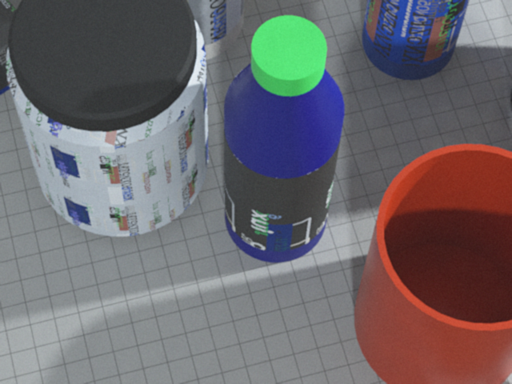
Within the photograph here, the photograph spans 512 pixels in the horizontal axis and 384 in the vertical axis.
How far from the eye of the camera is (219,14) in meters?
0.674

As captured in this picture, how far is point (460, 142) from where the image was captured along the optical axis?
69.0cm

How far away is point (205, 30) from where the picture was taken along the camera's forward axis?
682 mm

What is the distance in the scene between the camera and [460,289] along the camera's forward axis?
25.61 inches

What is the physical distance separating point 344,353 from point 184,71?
0.553ft

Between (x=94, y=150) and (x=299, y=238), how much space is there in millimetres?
119

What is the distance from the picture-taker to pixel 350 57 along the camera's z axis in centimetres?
71.1

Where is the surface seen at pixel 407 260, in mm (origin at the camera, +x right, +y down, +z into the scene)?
(76, 34, 656)

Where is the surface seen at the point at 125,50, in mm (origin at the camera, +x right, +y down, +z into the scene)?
(-57, -61, 565)

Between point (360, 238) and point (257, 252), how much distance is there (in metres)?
0.055

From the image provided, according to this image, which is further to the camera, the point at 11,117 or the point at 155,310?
the point at 11,117

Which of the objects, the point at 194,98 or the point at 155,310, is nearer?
the point at 194,98

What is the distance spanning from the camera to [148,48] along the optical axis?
0.566 m

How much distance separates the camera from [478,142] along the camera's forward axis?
69.0cm

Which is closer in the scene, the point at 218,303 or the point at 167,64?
the point at 167,64

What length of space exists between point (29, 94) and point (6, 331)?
13.8 centimetres

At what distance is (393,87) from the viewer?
0.703 meters
